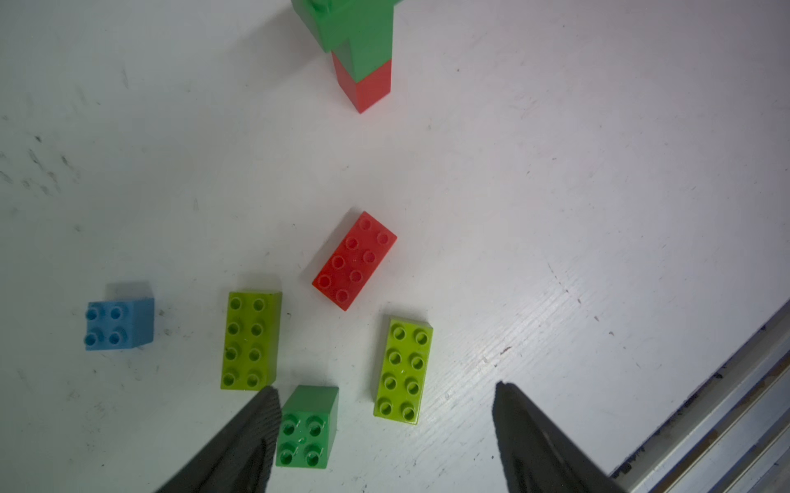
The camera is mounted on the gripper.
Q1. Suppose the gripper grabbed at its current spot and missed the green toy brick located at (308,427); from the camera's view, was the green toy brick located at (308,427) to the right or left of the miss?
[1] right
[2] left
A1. 2

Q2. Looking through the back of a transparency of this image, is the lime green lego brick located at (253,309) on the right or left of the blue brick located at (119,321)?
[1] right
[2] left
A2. 2

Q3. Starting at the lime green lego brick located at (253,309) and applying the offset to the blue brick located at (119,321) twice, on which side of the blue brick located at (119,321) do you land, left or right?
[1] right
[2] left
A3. 2

